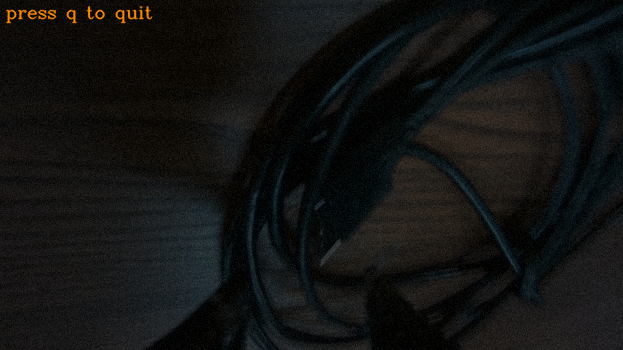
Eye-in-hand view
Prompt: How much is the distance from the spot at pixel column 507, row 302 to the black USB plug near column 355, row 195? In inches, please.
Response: 6.1

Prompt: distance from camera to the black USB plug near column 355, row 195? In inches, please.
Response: 3.9

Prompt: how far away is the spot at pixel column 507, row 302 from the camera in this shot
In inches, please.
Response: 7.5

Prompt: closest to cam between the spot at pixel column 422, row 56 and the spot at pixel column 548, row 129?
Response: spot at pixel column 422, row 56

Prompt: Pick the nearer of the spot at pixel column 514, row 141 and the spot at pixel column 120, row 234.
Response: spot at pixel column 120, row 234

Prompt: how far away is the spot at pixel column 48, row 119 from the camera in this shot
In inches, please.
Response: 3.0

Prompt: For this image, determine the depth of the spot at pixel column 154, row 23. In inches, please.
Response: 2.8

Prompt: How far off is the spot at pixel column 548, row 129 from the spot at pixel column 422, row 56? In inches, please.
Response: 2.7

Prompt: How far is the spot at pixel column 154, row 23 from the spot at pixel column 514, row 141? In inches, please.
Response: 5.0

